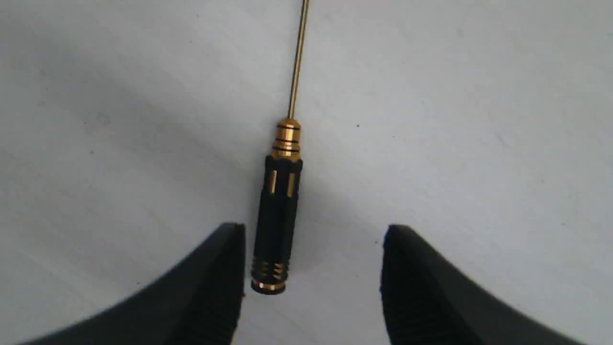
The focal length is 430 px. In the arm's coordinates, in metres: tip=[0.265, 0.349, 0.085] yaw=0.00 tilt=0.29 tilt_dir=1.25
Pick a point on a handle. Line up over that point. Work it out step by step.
Handle: at (278, 215)
Where the gripper would land: (294, 196)
Error right in the picture ≈ -0.007 m
Error up in the picture ≈ -0.009 m
Picture right, in the arm's axes = (cos(yaw), sin(yaw)) = (cos(0.00), sin(0.00)) = (1.000, 0.000)
Picture up, in the arm's axes = (-sin(yaw), cos(yaw)) = (0.000, 1.000)
Move = error right × picture right + error up × picture up = -0.007 × (1.000, 0.000) + (-0.009) × (0.000, 1.000) = (-0.007, -0.009) m
New position = tip + move = (0.265, 0.349) + (-0.007, -0.009) = (0.258, 0.340) m
Length of the move = √((-0.007)² + (-0.009)²) = 0.011 m
Lined up before moving (within 0.02 m)? 0.011 < 0.02, so yes
